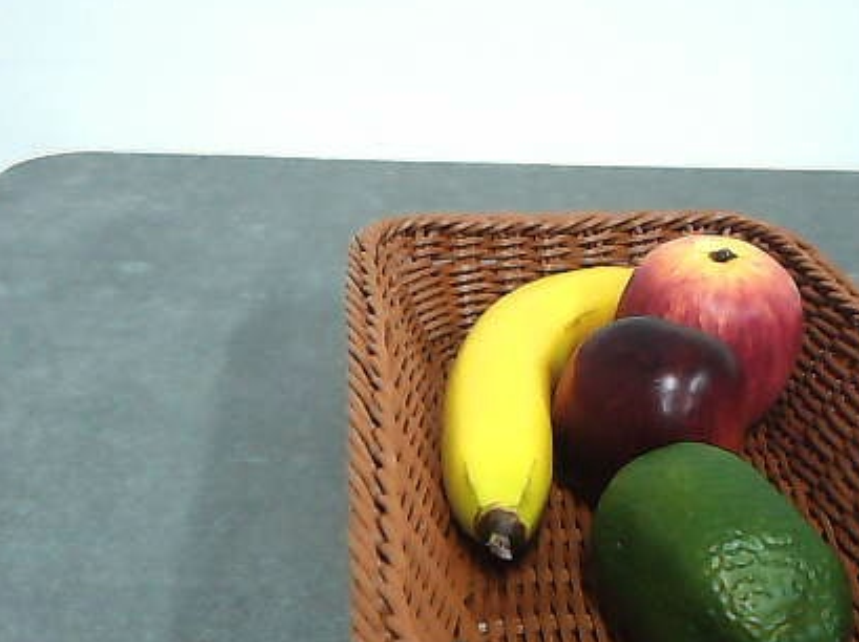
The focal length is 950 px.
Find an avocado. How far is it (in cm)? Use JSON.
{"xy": [721, 563], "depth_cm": 23.4}
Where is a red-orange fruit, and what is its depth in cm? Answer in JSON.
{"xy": [713, 298], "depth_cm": 33.4}
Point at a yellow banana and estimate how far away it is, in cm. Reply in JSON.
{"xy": [505, 401], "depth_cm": 31.6}
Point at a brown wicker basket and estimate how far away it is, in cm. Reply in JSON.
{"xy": [397, 569], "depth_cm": 22.2}
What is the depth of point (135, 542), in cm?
32.5
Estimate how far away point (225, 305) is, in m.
0.486
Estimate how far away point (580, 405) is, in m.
0.312
